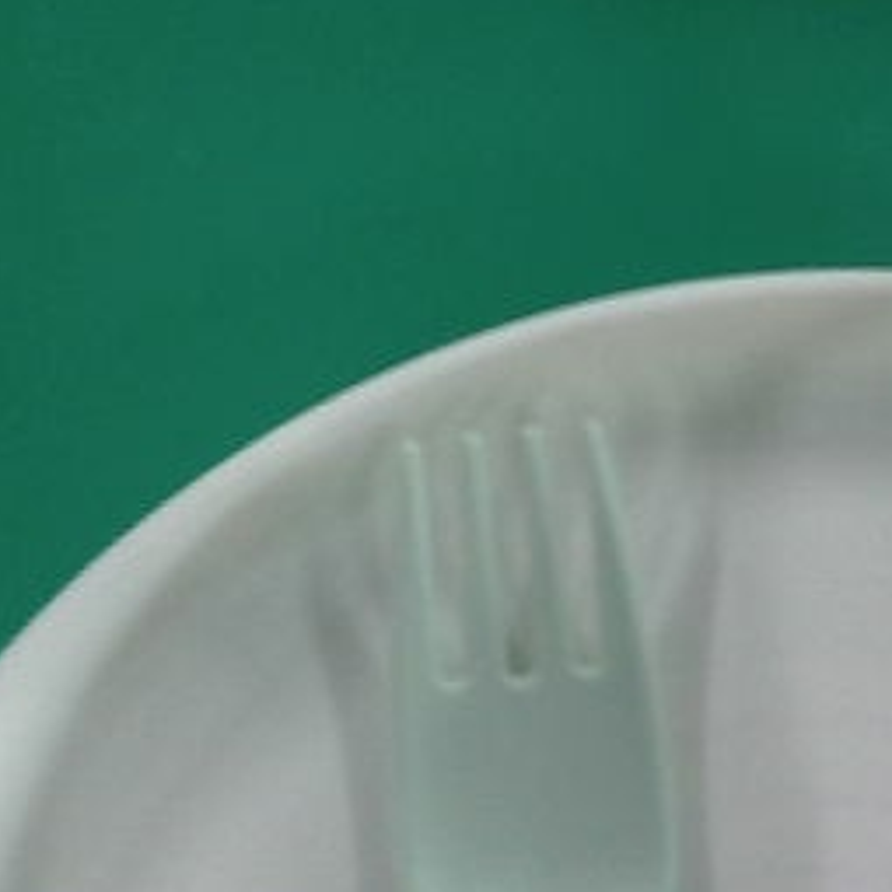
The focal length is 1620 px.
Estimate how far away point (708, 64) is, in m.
0.156
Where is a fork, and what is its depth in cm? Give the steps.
Location: (536, 841)
Endpoints: (396, 804), (665, 784)
Size in the image = √((665 − 396)² + (804 − 784)²) = 270 px
Actual size ≈ 2.5 cm
Depth = focal length × actual size ÷ size in the image = 1620 × 2.5 ÷ 270 = 15.0 cm
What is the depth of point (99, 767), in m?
0.143
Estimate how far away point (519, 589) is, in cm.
14.6
